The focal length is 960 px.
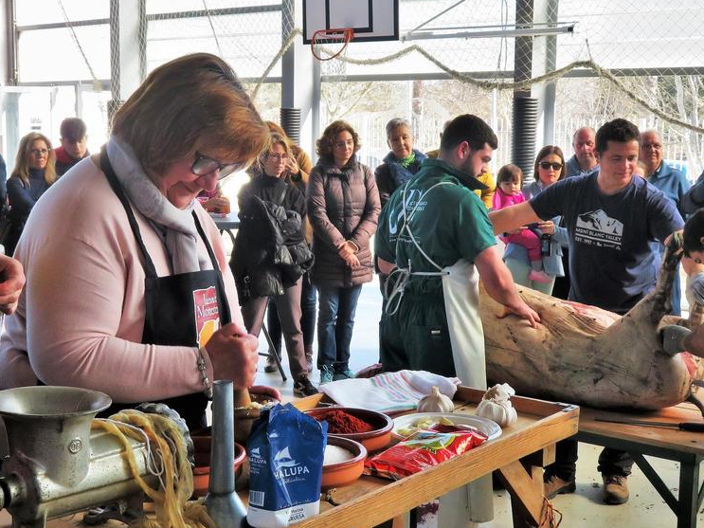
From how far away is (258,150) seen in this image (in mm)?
1972

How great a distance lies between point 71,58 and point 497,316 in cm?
954

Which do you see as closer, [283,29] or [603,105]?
[603,105]

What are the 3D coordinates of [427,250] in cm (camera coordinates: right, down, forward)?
(29, -5, 369)

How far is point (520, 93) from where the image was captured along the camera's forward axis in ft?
25.6

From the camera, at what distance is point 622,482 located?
4033 millimetres

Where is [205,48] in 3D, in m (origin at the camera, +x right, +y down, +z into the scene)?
(-1.57, -2.29, 10.21)

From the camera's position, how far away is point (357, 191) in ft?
20.0

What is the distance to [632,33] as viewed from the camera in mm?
7569

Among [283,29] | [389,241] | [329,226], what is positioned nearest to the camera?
[389,241]

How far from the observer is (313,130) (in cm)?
934

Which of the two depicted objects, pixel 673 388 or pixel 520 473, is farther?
pixel 673 388

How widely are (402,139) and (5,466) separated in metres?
5.36

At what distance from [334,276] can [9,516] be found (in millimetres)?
4393

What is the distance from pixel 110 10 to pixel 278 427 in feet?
33.4

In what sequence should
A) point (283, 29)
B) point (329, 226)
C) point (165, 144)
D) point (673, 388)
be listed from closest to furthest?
point (165, 144)
point (673, 388)
point (329, 226)
point (283, 29)

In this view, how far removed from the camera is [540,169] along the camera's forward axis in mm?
6634

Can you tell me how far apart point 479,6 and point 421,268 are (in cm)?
511

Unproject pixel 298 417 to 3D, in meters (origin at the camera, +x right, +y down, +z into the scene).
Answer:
(-0.09, 0.25, 1.56)

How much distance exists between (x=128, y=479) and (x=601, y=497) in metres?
2.94

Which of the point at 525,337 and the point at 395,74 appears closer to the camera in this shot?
the point at 525,337

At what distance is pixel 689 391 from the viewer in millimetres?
3238

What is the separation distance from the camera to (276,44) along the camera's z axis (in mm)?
9579
